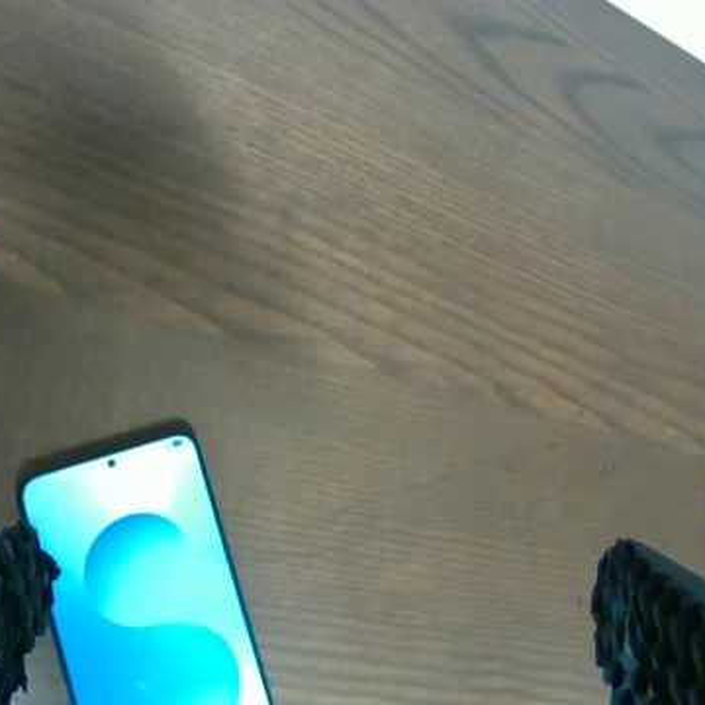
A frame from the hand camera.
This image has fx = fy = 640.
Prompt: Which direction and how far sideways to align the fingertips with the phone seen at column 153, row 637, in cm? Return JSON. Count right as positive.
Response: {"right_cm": -6.8}

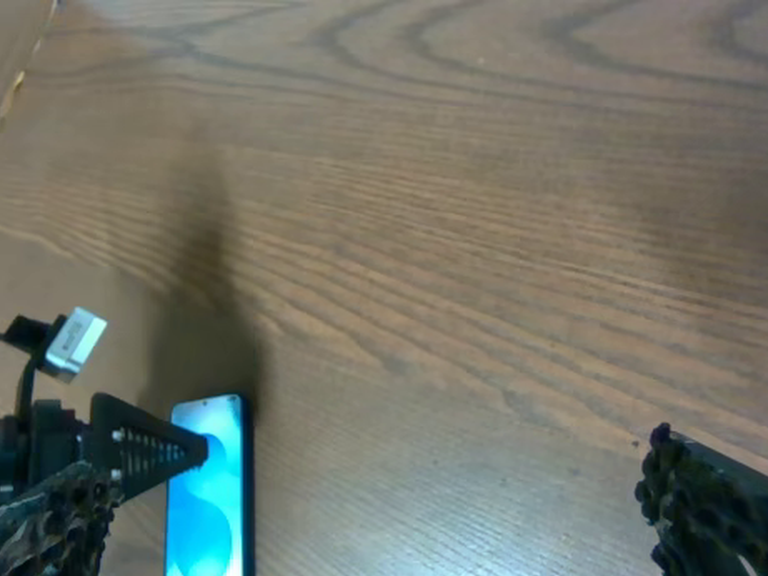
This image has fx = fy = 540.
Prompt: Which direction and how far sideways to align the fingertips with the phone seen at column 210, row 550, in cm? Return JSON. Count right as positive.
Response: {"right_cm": -9.9}

